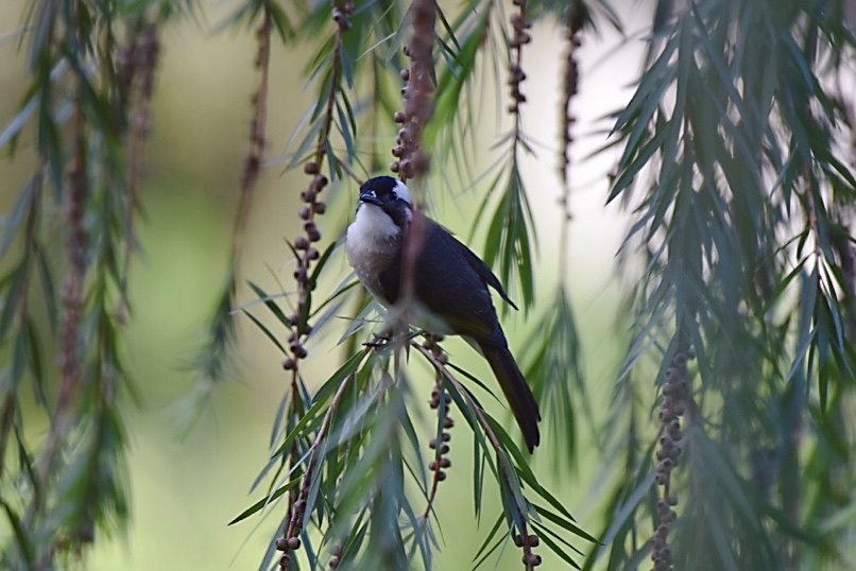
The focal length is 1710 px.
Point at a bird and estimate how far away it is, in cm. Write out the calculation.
Location: (437, 284)
Endpoints: (360, 187), (538, 442)
Apparent size = √((538 - 360)² + (442 - 187)²) = 311 px
Real size ≈ 19.7 cm
Distance from the camera = focal length × real size / apparent size = 1710 × 19.7 / 311 = 108.3 cm
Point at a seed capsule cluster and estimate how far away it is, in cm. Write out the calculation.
Location: (570, 83)
Endpoints: (564, 180), (577, 2)
Apparent size = √((577 - 564)² + (180 - 2)²) = 178 px
Real size ≈ 10.1 cm
Distance from the camera = focal length × real size / apparent size = 1710 × 10.1 / 178 = 97.0 cm
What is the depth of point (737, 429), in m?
0.79
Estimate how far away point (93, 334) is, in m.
1.06
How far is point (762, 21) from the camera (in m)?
0.80
